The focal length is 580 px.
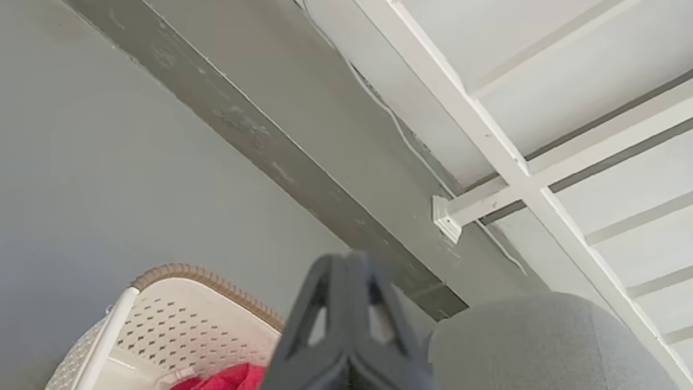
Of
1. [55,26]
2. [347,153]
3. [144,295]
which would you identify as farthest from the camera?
[347,153]

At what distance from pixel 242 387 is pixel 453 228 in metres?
0.661

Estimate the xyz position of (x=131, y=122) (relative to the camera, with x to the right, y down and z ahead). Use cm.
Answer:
(-25.9, -8.7, 69.7)

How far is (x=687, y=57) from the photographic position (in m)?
1.090

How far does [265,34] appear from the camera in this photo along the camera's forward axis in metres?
0.892

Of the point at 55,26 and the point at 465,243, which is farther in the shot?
the point at 465,243

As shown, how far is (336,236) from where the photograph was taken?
3.034 feet

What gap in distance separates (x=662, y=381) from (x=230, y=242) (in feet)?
1.836

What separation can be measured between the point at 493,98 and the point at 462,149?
0.116 meters

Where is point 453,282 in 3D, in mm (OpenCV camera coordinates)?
(187, 154, 1013)

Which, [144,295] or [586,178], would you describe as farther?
[586,178]

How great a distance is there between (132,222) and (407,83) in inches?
26.57

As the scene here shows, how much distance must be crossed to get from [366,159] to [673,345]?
0.872 meters

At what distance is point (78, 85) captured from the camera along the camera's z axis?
0.658m

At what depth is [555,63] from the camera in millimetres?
1115

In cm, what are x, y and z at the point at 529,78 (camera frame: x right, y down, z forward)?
(34.9, -22.1, 114.0)

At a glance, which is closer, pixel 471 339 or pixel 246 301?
pixel 246 301

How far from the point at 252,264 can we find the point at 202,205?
0.100 m

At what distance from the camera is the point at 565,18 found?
106.4 centimetres

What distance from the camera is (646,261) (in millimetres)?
1257

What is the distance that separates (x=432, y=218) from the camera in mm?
1072

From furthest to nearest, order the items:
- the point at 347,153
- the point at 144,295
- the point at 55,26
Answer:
the point at 347,153, the point at 55,26, the point at 144,295

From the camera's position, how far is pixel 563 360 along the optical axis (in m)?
0.652
